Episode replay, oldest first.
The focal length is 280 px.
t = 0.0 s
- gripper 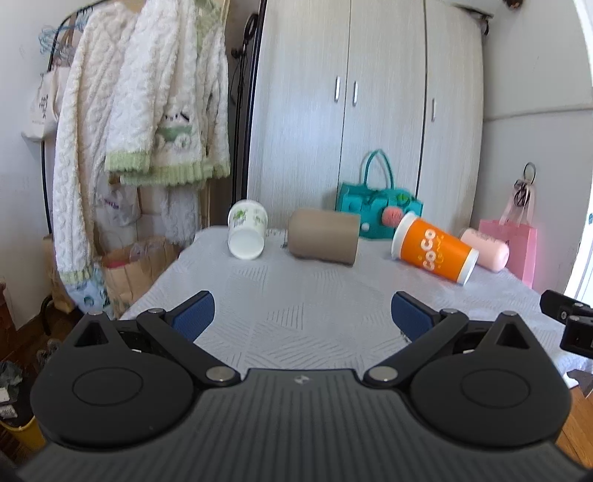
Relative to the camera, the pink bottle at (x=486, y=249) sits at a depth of 43 cm.
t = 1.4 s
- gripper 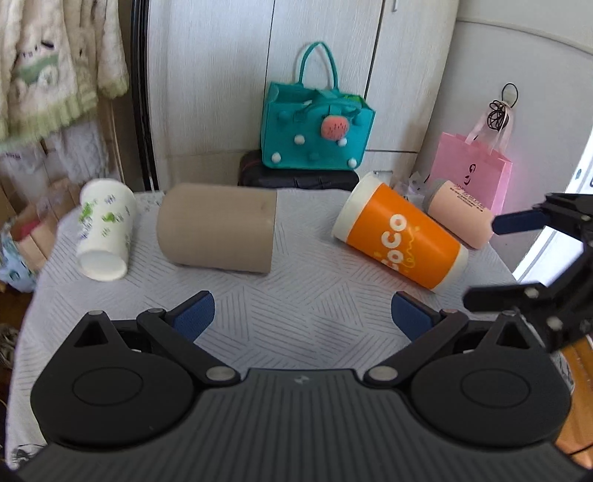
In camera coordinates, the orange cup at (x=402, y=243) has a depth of 24 cm.
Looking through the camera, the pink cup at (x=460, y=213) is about 33 cm away.
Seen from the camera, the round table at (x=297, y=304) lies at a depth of 24 cm.
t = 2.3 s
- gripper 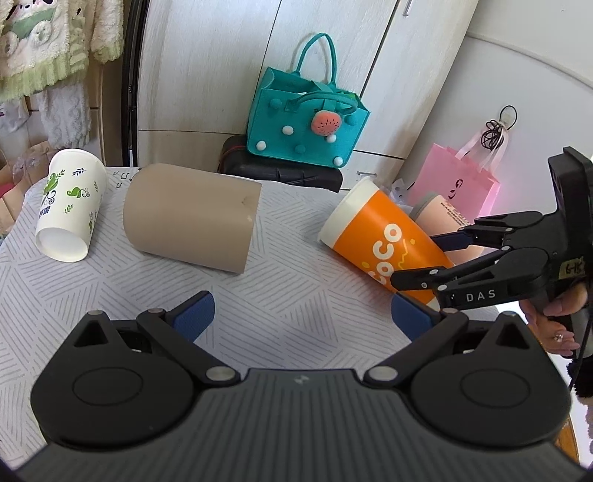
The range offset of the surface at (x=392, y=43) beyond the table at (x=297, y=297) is 48 cm.
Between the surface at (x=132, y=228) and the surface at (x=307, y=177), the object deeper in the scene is the surface at (x=307, y=177).
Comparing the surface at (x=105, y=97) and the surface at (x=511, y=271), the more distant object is the surface at (x=105, y=97).
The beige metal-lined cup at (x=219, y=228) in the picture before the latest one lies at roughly 21 cm from the camera.
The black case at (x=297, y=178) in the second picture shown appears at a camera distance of 75 cm.
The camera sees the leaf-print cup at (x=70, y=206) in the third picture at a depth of 16 cm.
